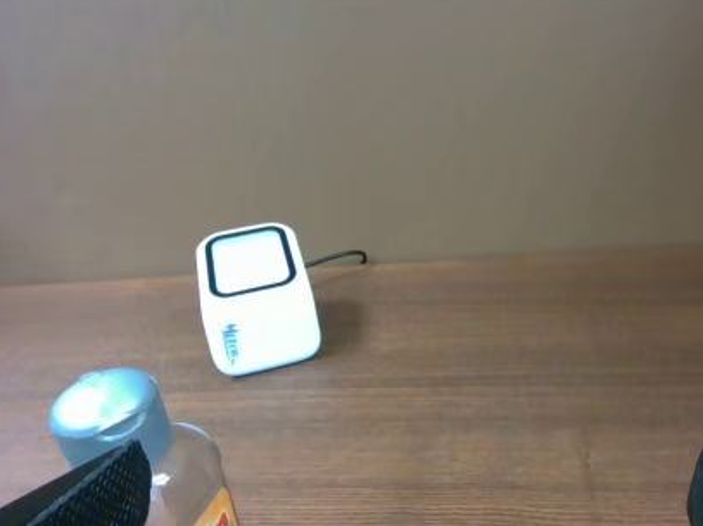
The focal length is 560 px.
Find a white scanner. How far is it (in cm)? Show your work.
Pixel: (261, 328)
Edges: (203, 310), (308, 284)
Span in pixels = √((308 − 203)² + (310 − 284)²) = 108 px
True span ≈ 8.6 cm
Distance from the camera = focal length × true span ÷ span in pixels = 560 × 8.6 ÷ 108 = 44.6 cm
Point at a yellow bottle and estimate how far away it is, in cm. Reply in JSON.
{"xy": [107, 411], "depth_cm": 16.7}
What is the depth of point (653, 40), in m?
0.51
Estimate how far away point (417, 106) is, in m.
0.56
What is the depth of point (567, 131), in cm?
55.6
